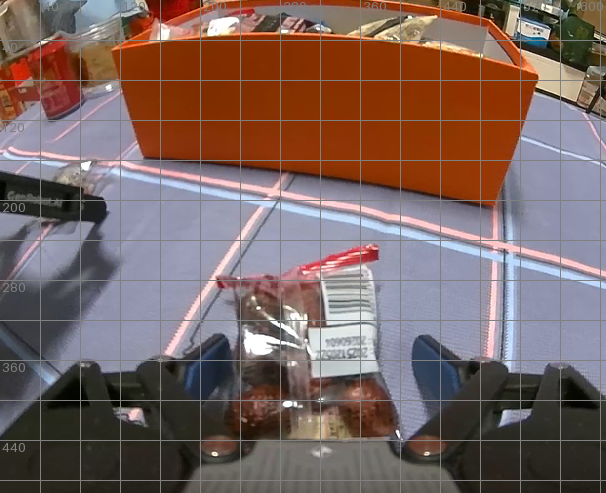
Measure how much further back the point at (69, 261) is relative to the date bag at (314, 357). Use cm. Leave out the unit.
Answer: 7.6
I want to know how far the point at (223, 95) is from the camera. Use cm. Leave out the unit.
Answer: 21.5
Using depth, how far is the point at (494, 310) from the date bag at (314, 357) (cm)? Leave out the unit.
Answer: 10.7
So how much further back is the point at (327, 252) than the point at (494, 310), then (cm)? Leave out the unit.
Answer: 3.3
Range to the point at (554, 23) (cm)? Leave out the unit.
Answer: 98.6
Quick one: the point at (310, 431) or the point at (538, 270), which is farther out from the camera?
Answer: point at (538, 270)
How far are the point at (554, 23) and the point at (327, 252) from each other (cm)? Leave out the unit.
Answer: 159.6
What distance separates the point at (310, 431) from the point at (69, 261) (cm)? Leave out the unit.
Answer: 19.7
